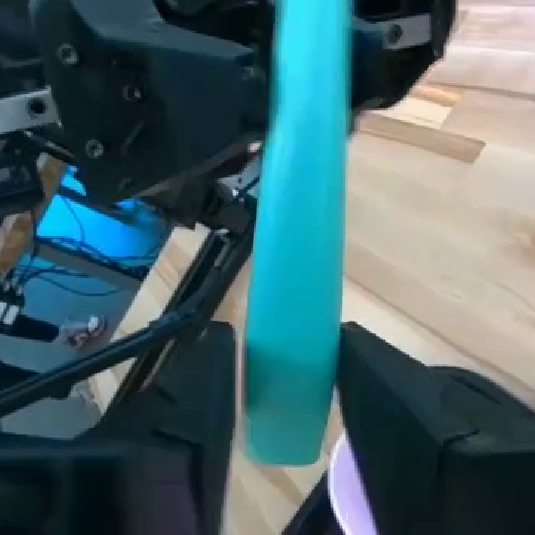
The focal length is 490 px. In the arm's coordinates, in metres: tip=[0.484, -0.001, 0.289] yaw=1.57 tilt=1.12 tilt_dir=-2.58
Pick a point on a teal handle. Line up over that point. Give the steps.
Teal handle: at (289, 394)
Where the gripper would land: (297, 348)
Offset right in the image ≈ 0.003 m
Offset up in the image ≈ -0.012 m
Image right, in the arm's axes = (cos(yaw), sin(yaw)) = (cos(1.57), sin(1.57)) = (0.001, 1.000)
Image up, in the arm's axes = (-sin(yaw), cos(yaw)) = (-1.000, 0.001)
Move = offset right * image right + offset up * image up = 0.003 * (0.001, 1.000) + (-0.012) * (-1.000, 0.001) = (0.012, 0.003) m
Goal = tip + move = (0.484, -0.001) + (0.012, 0.003) = (0.496, 0.002) m
Length of the move = sqrt(0.012^2 + 0.003^2) = 0.012 m
Lined up already (within 0.02 m)? 0.012 < 0.02, so yes
